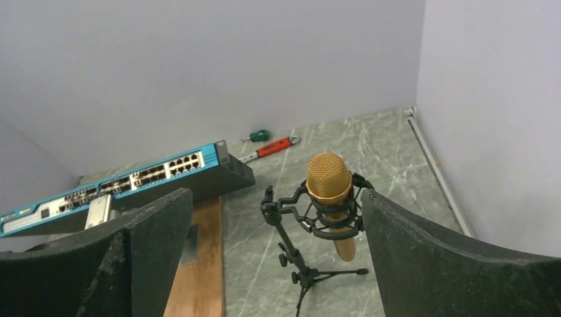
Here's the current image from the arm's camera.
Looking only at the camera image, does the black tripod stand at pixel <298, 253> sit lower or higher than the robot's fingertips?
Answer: lower
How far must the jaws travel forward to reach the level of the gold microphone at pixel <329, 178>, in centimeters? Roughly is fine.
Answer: 9
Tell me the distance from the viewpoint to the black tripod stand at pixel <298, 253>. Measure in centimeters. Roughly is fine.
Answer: 47
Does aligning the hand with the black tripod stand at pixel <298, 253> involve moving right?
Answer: yep
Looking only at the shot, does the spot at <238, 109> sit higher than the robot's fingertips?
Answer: yep
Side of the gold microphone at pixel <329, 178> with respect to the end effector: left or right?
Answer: right
